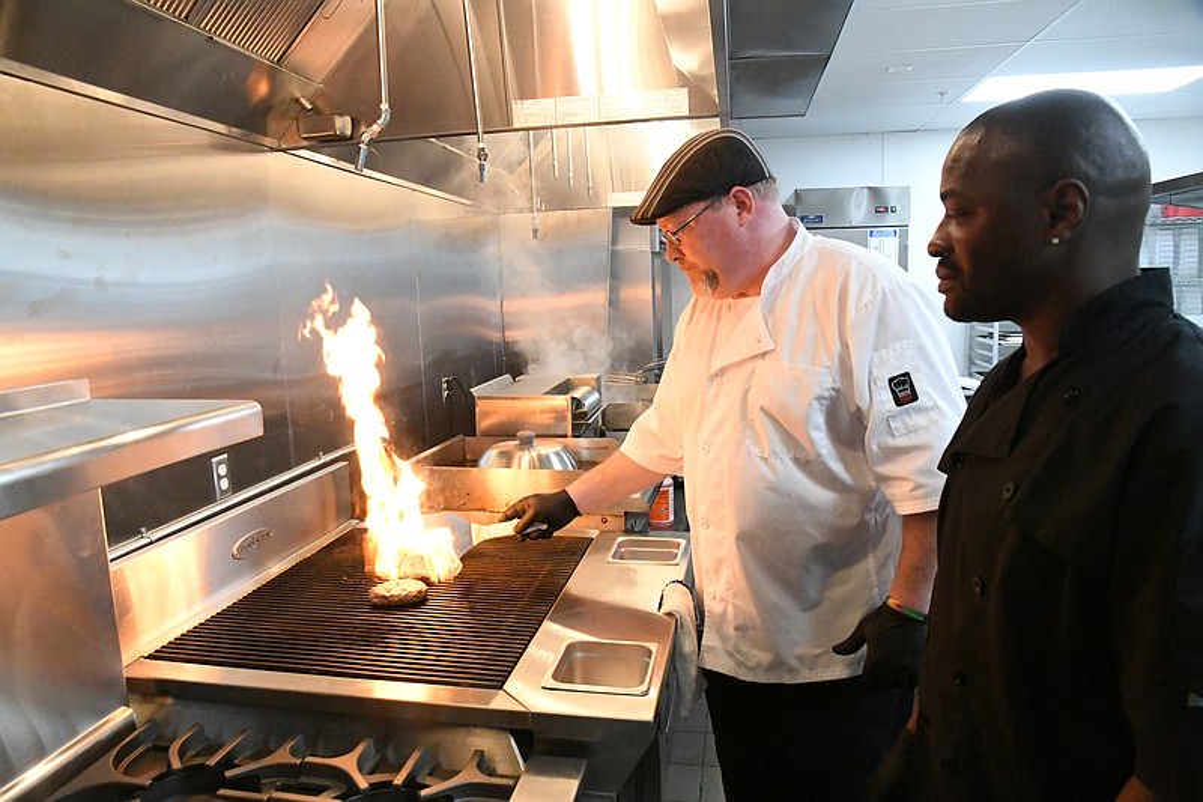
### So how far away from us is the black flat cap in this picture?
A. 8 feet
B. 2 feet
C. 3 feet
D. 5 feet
D.

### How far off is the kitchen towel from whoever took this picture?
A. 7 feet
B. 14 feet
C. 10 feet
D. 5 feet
D.

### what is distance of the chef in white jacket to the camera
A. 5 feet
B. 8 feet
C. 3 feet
A.

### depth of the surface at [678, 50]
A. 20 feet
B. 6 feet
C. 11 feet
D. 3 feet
B.

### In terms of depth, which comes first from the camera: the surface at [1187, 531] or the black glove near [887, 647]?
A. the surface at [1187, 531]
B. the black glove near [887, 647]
A.

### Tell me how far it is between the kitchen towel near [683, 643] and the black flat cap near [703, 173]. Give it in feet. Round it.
2 feet

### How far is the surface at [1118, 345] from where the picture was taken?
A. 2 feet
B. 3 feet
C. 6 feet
B.

